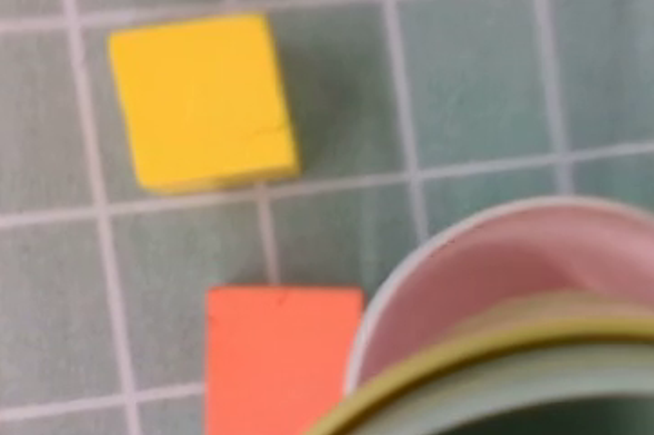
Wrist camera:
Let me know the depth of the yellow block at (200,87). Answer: ~9.6 inches
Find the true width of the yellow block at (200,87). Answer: ~1.4 inches
